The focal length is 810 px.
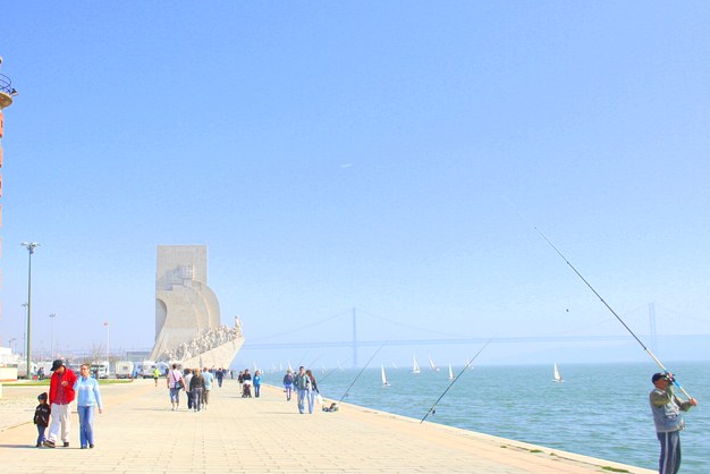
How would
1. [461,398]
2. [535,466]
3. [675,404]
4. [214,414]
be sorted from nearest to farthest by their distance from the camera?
1. [675,404]
2. [535,466]
3. [214,414]
4. [461,398]

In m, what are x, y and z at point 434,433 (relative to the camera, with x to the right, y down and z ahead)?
(1.83, 4.55, 18.95)

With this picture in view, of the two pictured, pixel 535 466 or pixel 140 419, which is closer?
pixel 535 466

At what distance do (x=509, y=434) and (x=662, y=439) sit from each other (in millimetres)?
19007

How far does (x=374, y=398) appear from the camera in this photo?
59865 mm

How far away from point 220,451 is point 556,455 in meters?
6.03

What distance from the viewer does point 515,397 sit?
62505 mm

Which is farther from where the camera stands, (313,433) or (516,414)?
(516,414)

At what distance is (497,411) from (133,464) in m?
34.6

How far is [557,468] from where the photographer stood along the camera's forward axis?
12.5 m

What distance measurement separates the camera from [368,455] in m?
14.2

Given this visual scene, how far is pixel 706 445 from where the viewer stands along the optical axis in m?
26.9

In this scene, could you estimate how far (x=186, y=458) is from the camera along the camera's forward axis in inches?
526

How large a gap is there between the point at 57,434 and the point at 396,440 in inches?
288

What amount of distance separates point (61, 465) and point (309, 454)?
425 cm

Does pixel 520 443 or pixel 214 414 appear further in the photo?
pixel 214 414

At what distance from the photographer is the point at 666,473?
1018cm

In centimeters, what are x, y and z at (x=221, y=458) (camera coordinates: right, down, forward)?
(-223, 370, 1349)

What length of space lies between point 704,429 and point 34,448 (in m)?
27.2

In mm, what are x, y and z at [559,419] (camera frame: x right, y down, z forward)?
(9412, 8397, 38149)

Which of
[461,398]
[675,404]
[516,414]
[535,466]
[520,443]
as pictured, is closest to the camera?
[675,404]

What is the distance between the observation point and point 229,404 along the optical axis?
107ft

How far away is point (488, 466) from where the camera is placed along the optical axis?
12.6 metres
